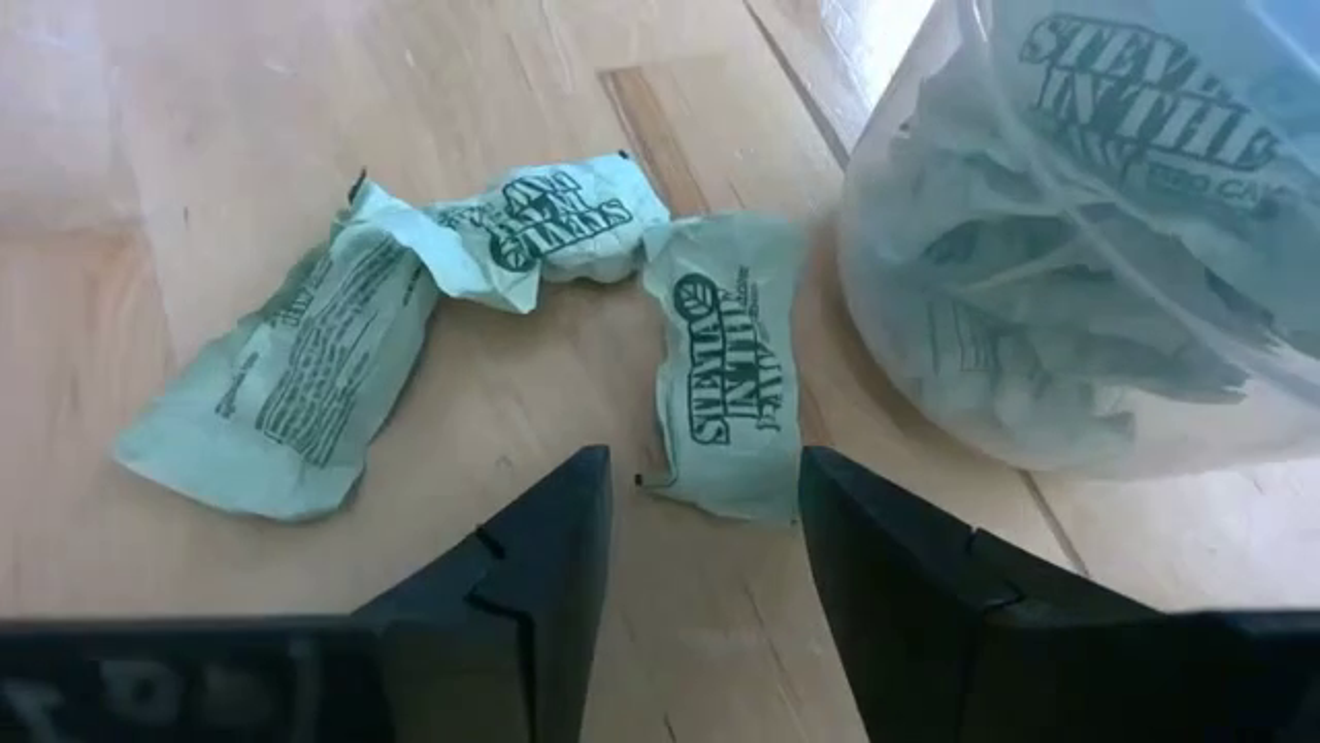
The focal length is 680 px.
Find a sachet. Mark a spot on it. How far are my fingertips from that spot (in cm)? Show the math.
Where the fingertips would meet: pixel (723, 482), depth: about 10.9 cm
Sachet: pixel (733, 362), depth: about 11.5 cm
Forward = object depth - fingertip depth = 11.5 - 10.9 = 0.6 cm
Right of the fingertips: about 0.2 cm
Down from the fingertips: about -1.9 cm
Straight-line distance = sqrt(forward^2 + right^2 + down^2) = sqrt(0.6^2 + 0.2^2 + (-1.9)^2) = 2.0 cm
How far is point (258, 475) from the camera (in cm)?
9.6
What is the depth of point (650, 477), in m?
0.111
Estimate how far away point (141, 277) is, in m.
0.107
